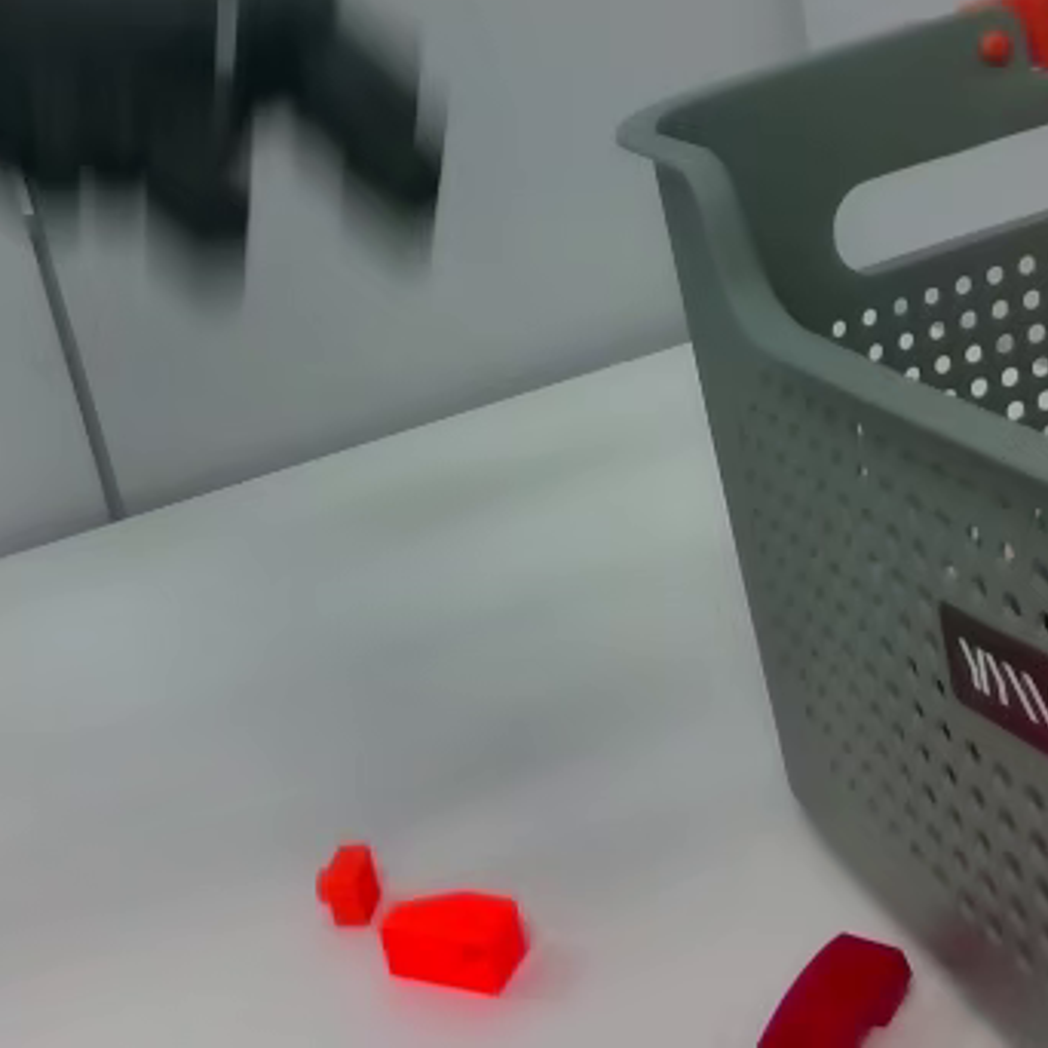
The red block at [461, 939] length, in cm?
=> 3.7
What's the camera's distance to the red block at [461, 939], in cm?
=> 48.1
